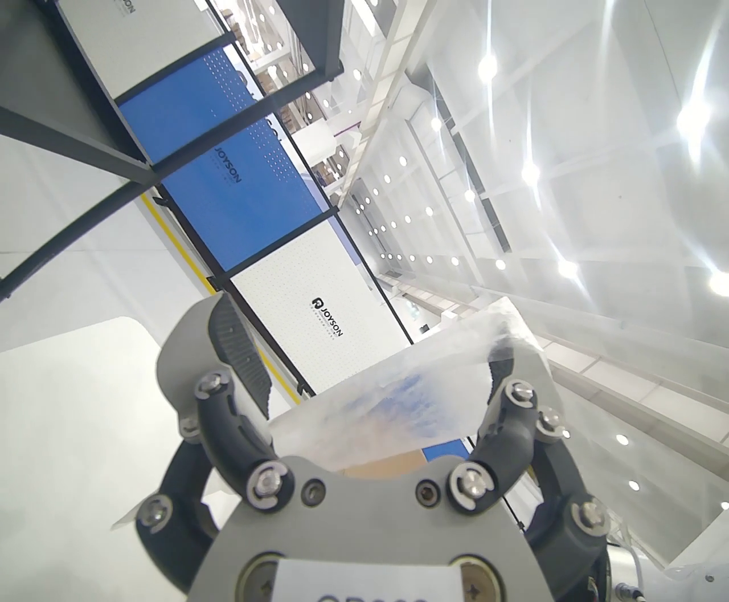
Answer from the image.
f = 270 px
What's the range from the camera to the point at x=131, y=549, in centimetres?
Roughly 23.5 cm
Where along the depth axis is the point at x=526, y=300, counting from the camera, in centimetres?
Roughly 1021.5 cm
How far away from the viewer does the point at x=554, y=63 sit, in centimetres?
Roughly 527.9 cm
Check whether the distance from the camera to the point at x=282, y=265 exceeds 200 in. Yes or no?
No
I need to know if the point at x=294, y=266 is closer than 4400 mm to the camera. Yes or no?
Yes
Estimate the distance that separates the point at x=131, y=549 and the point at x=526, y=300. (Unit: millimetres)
Roughly 11671 mm
